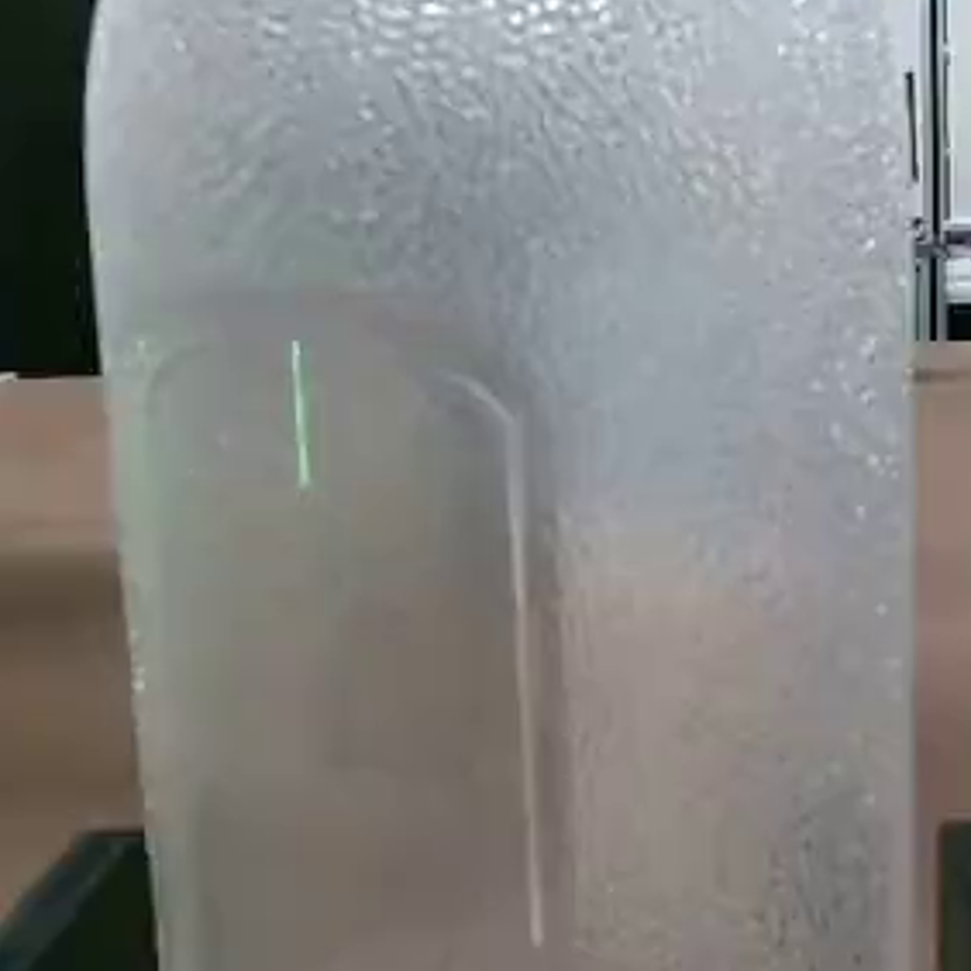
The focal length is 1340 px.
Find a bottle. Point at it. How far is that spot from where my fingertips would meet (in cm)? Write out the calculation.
Where the fingertips would meet: pixel (558, 841), depth ≈ 15.6 cm
Bottle: pixel (500, 146), depth ≈ 11.4 cm
Ahead = object depth − fingertip depth = 11.4 − 15.6 = -4.2 cm
Right of the fingertips ≈ -0.3 cm
Down from the fingertips ≈ -7.4 cm
Total distance = √(ahead² + right² + down²) = √((-4.2)² + (-0.3)² + (-7.4)²) = 8.5 cm
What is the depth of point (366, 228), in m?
0.113
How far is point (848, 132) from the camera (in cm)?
12.8
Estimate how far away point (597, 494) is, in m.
0.121
